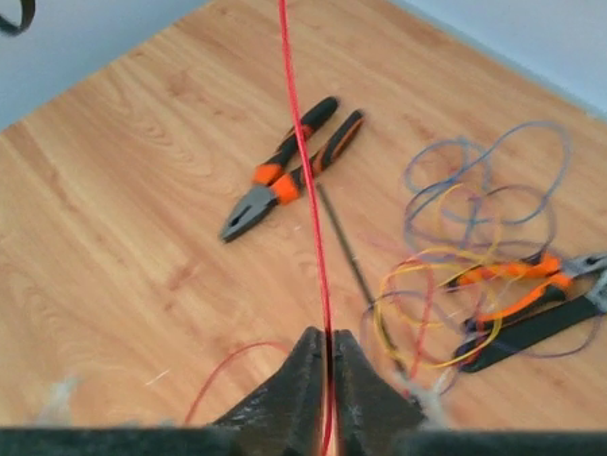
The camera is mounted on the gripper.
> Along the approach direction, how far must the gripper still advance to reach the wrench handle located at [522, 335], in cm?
15.5 centimeters along the approach axis.
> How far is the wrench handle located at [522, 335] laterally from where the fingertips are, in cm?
I'd say 16.2 centimeters to the right.
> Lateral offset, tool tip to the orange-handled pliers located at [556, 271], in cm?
My estimate is 19.6 centimeters to the right.
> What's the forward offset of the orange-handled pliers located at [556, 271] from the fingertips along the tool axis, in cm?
20.5 centimeters.
